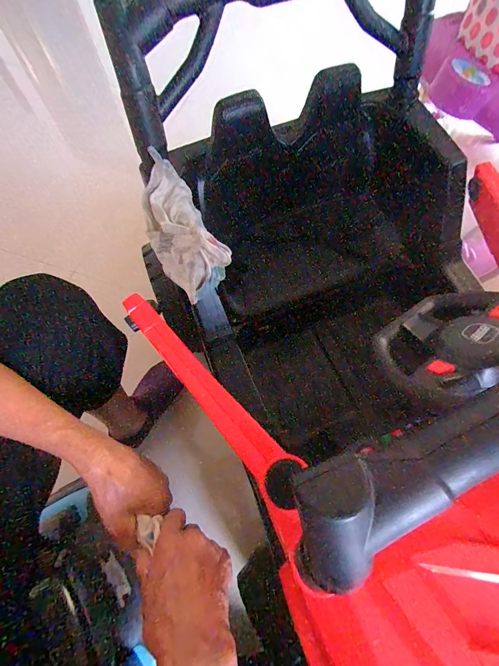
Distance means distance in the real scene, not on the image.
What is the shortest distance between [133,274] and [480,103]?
73.1 cm

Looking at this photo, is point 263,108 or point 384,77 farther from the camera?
point 384,77

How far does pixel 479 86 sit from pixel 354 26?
0.914 ft

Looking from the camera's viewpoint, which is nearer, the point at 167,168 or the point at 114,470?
the point at 114,470

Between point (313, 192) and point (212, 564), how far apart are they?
21.77 inches

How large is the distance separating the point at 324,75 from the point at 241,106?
0.452 ft

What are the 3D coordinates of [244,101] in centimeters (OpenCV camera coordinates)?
(-0.7, -32.1, 42.2)

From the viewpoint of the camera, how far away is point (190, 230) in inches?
15.56

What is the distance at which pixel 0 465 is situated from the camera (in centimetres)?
34.9

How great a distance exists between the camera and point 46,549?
1.165ft

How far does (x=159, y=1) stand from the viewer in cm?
33.4

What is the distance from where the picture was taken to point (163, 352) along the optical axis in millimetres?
372

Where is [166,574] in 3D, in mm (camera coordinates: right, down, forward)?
(-70, 205, 261)

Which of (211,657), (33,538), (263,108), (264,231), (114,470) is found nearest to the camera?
(211,657)

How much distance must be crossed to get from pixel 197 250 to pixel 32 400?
245 mm

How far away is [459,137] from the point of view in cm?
105.5

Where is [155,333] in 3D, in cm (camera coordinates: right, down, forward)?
(-11.6, 0.0, 37.7)

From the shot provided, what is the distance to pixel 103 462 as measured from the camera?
306 mm

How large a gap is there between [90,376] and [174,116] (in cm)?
39.4

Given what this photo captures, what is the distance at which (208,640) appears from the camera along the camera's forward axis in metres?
0.23

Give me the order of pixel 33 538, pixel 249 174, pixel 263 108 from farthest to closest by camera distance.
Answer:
pixel 249 174 → pixel 263 108 → pixel 33 538

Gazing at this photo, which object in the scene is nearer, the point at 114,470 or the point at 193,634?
the point at 193,634

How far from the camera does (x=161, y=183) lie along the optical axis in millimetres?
424
